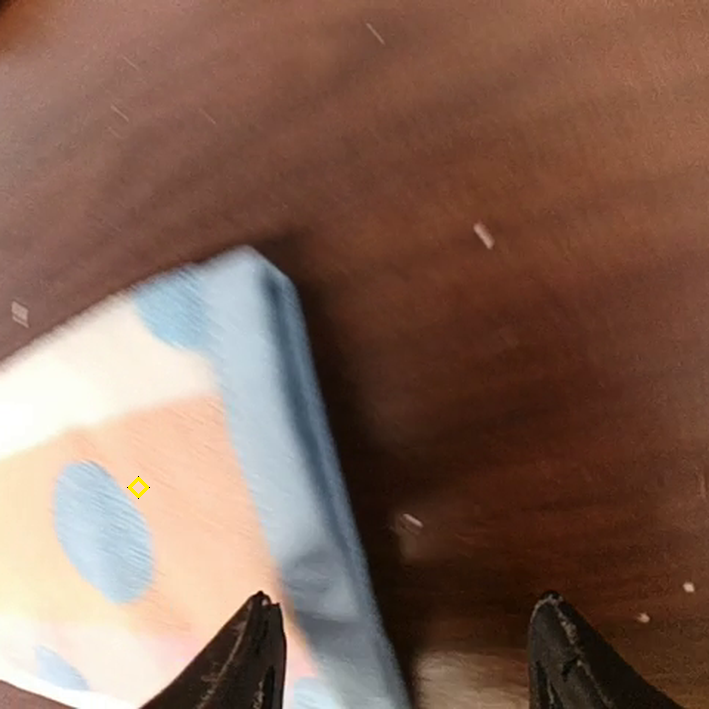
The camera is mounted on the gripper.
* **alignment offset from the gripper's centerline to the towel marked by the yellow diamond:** 68mm left; 9mm up.
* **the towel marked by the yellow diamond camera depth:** 114mm.
